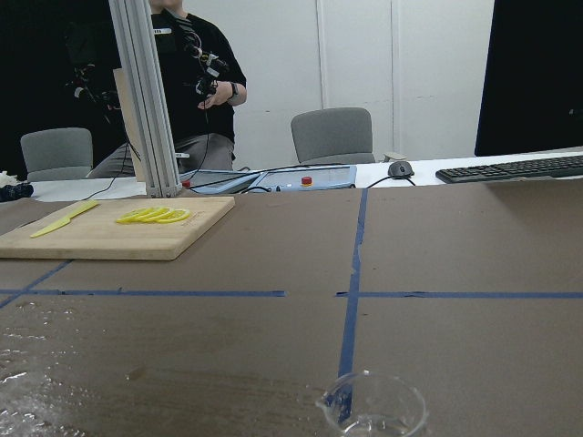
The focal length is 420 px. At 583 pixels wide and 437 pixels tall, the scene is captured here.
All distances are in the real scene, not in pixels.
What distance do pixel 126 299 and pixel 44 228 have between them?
0.320 m

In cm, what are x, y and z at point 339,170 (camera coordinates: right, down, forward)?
(14.1, -14.0, 127.0)

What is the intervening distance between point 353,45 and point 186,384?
8.111 feet

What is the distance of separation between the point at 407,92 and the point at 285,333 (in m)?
2.408

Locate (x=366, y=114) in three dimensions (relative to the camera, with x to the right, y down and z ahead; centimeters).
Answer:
(39.3, -54.7, 223.8)

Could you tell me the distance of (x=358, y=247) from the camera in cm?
53.9

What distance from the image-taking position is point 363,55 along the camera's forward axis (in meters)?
2.484

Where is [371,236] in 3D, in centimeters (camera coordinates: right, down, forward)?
(10.6, 2.6, 56.8)

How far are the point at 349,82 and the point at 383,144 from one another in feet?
1.422

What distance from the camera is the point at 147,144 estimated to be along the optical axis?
0.811 metres

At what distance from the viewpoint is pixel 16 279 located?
0.543 metres

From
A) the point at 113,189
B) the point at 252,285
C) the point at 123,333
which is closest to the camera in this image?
the point at 123,333

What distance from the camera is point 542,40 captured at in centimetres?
72.7

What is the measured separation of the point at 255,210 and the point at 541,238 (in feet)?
1.403

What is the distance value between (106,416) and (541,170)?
1.146 m

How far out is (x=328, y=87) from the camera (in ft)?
8.452

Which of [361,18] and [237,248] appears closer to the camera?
[237,248]

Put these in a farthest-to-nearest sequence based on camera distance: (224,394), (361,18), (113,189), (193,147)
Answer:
(361,18) → (193,147) → (113,189) → (224,394)

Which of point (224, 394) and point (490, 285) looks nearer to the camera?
point (224, 394)

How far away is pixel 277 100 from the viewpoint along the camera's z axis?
2.654 m

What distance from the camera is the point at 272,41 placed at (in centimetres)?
254.1

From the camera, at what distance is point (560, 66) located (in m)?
0.751
